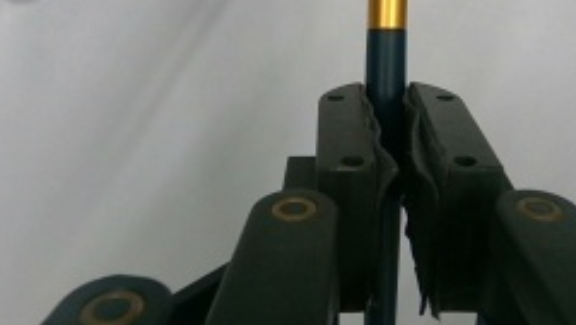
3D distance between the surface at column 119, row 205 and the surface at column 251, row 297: 5 in
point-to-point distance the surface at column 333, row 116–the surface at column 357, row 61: 3 in
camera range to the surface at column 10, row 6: 7 in
